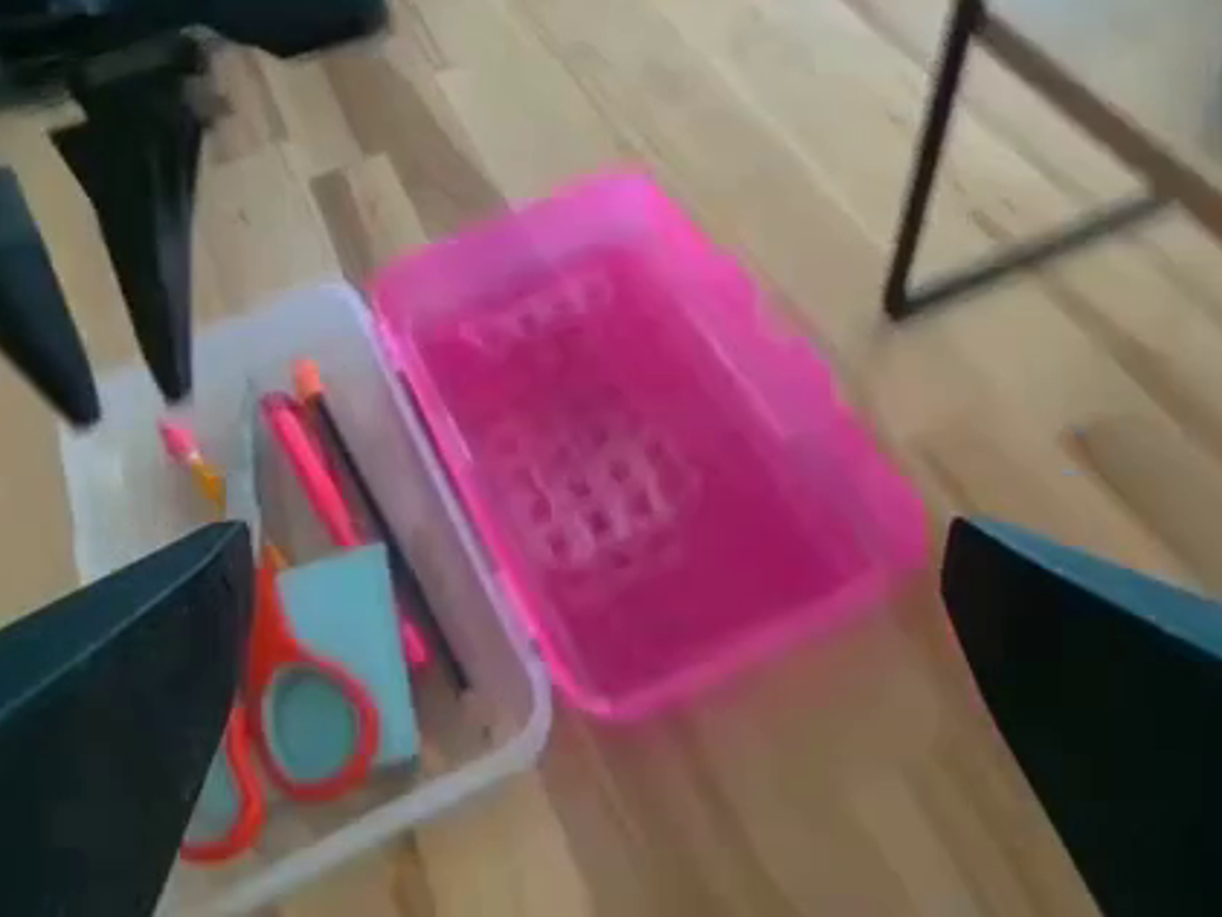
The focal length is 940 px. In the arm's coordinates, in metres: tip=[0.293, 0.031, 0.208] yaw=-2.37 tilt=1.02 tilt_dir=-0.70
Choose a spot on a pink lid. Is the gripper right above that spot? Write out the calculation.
Pink lid: at (695, 509)
Where the gripper would land: (677, 897)
Error right in the picture ≈ 0.021 m
Error up in the picture ≈ 0.130 m
Picture right, in the arm's axes = (cos(yaw), sin(yaw)) = (cos(-2.37), sin(-2.37)) = (-0.717, -0.697)
Picture up, in the arm's axes = (-sin(yaw), cos(yaw)) = (0.697, -0.717)
Move = error right × picture right + error up × picture up = 0.021 × (-0.717, -0.697) + 0.130 × (0.697, -0.717) = (0.076, -0.108) m
New position = tip + move = (0.293, 0.031) + (0.076, -0.108) = (0.369, -0.077) m
Distance to move = √(0.076² + (-0.108)²) = 0.132 m
Lined up (within 0.02 m)? 0.132 ≥ 0.02, so no
